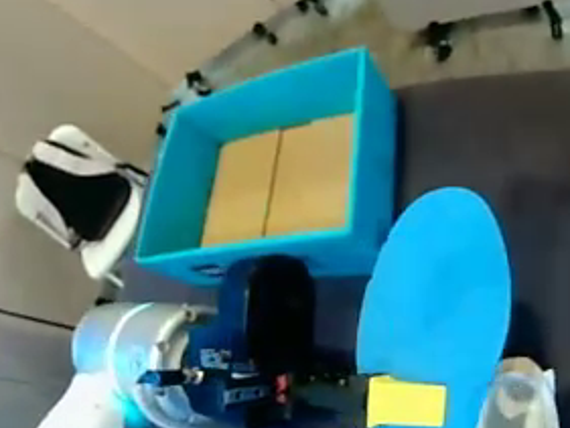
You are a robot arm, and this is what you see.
am i right that the point at 556,11 is further from camera than the point at 102,122
1. Yes
2. No
Answer:
2.
am i right that the point at 51,151 is further from camera than the point at 155,100
1. No
2. Yes
Answer:
1.
am i right that the point at 140,25 is further from camera than the point at 256,130
1. Yes
2. No
Answer:
1.
What's the camera depth reading for the point at 400,406?
1. 1.3 feet
2. 0.6 feet
Answer:
2.
